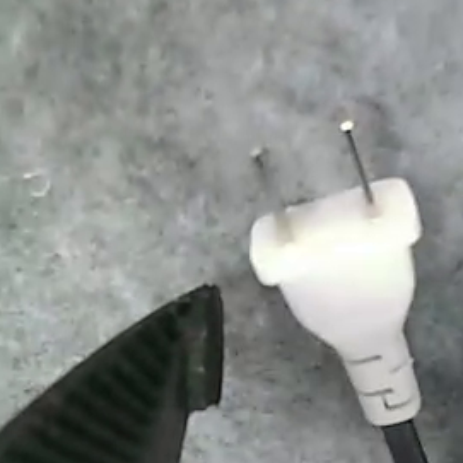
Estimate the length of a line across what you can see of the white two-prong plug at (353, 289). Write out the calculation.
Physical size: about 2.1 cm
Opposite edges: (305, 327), (416, 241)
Apparent size = sqrt((416 - 305)^2 + (327 - 241)^2) = 140 px
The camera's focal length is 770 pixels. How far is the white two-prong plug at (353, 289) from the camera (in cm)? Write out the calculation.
Distance = focal length * physical size / apparent size = 770 * 2.1 / 140 = 11.6 cm
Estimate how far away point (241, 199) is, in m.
0.115
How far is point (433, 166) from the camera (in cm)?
11.3
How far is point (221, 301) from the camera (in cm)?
11.9
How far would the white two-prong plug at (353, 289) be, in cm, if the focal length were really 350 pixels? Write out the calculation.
Distance = focal length * physical size / apparent size = 350 * 2.1 / 140 = 5.2 cm
